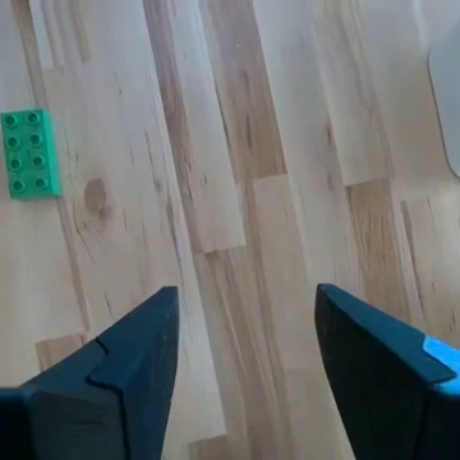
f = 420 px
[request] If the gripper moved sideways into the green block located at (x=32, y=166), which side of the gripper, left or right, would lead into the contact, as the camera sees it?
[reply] left
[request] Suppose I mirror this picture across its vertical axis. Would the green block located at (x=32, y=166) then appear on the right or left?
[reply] right
